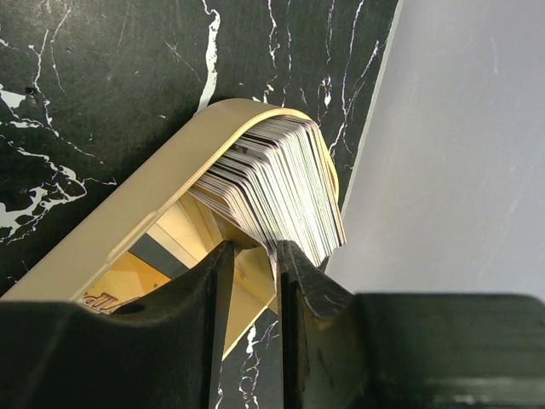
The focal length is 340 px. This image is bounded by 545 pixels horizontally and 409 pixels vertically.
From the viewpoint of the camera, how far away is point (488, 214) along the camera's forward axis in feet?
0.831

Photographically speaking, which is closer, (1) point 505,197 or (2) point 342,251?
(1) point 505,197

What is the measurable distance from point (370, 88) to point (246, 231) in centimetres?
16.9

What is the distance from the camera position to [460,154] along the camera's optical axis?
263 mm

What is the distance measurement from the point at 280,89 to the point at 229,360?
0.212 meters

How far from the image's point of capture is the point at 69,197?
0.470 ft

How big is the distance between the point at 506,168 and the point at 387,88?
4.57 inches

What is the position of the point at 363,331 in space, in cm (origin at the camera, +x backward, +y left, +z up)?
(-3.3, -0.9, -1.2)

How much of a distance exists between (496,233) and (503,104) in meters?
0.094

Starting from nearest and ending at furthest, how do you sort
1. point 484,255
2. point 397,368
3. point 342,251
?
point 397,368
point 484,255
point 342,251

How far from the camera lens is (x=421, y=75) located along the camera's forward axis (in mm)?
275

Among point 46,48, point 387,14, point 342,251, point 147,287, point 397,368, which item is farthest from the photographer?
point 342,251

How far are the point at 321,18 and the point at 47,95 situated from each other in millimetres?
151

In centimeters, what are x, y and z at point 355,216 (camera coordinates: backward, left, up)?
(-34.5, -8.5, -0.8)

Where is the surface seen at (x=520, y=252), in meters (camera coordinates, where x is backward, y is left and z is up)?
(-0.241, -0.180, -0.033)

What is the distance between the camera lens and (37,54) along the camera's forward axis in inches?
4.64

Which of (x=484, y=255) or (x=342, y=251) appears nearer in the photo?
(x=484, y=255)

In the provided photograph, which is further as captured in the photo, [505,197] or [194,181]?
[505,197]

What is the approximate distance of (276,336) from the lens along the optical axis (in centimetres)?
30.9

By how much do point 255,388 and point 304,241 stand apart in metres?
0.223

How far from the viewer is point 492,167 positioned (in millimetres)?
247

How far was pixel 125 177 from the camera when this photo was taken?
0.156 m

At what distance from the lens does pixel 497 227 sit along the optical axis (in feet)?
0.819
